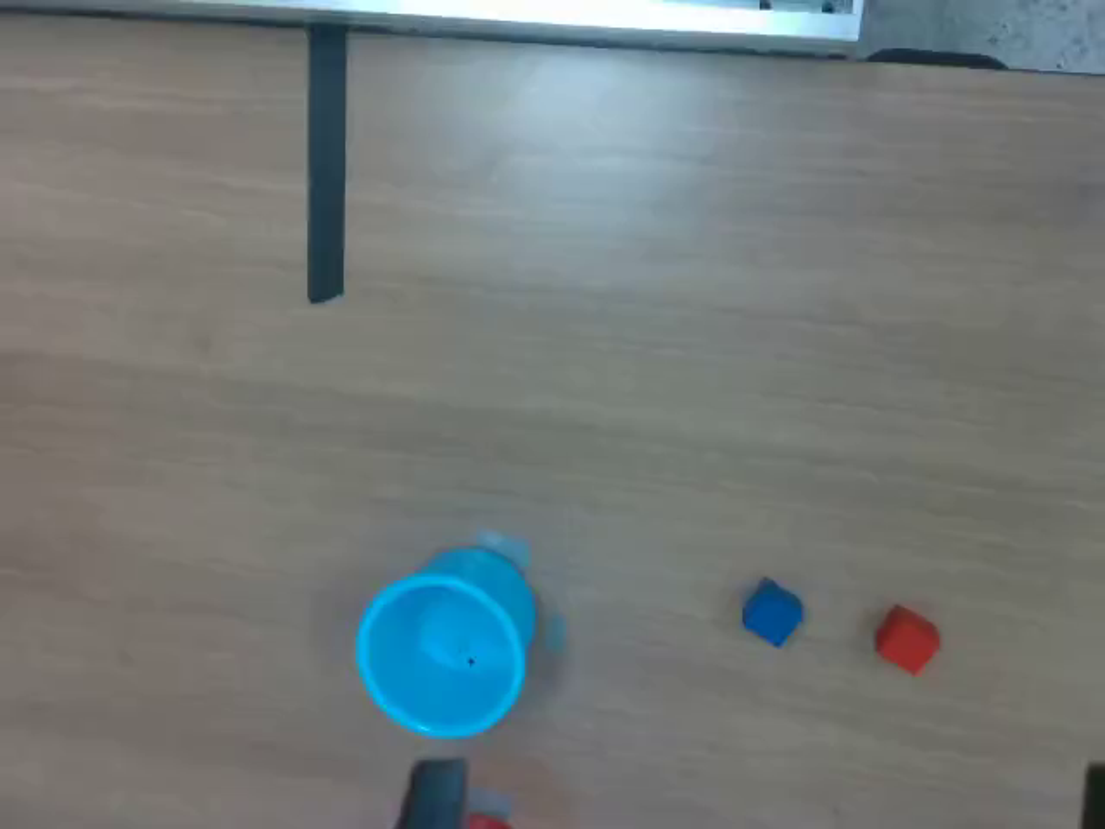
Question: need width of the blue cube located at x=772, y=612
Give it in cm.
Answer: 3 centimeters

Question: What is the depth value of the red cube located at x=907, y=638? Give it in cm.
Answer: 60 centimeters

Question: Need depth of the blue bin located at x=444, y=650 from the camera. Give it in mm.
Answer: 677 millimeters

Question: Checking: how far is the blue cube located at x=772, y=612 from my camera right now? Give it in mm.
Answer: 607 millimeters

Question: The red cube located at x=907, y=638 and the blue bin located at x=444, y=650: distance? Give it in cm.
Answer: 28 centimeters

